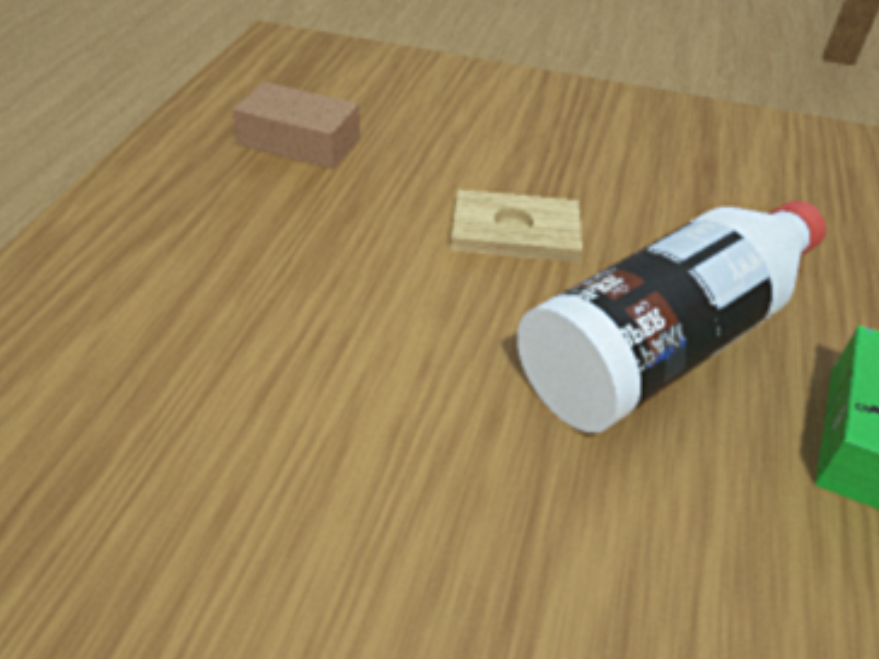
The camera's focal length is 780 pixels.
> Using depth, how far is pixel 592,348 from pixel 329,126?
26 centimetres
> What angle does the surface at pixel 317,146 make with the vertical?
0 deg
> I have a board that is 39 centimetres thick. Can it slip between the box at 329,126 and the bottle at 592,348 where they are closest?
no
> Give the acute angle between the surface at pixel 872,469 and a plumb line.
0 deg
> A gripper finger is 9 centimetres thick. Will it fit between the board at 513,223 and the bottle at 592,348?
no
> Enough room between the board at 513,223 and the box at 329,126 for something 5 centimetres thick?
yes
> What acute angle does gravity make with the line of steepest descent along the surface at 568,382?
0 deg
